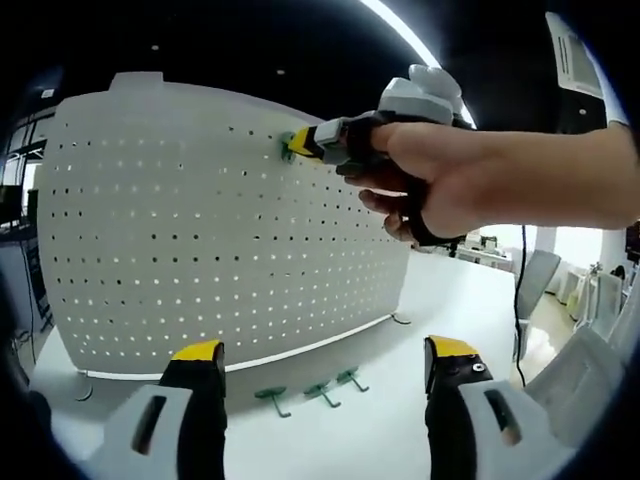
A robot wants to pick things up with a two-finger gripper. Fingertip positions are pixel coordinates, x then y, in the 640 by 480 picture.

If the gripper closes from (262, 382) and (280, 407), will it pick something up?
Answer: Yes

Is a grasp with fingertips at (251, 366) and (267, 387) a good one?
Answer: No

